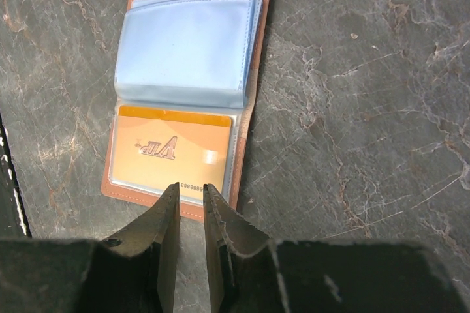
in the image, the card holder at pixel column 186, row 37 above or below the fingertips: above
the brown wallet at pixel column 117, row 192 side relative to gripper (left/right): left
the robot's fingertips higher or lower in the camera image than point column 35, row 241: higher
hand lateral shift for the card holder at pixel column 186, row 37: left by 0.003 m
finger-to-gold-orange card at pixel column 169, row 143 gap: 0.047 m
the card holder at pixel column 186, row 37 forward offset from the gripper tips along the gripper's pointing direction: 0.087 m
